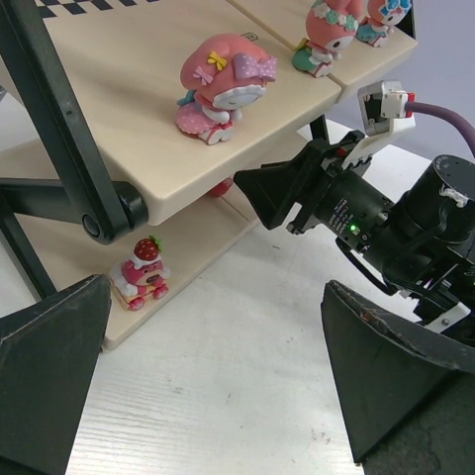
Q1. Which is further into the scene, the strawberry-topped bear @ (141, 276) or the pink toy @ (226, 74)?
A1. the strawberry-topped bear

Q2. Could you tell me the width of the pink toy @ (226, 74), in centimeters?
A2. around 3.8 centimeters

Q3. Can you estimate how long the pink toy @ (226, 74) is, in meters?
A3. around 0.061 meters

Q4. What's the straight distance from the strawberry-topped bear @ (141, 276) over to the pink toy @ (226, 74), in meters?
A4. around 0.207 meters

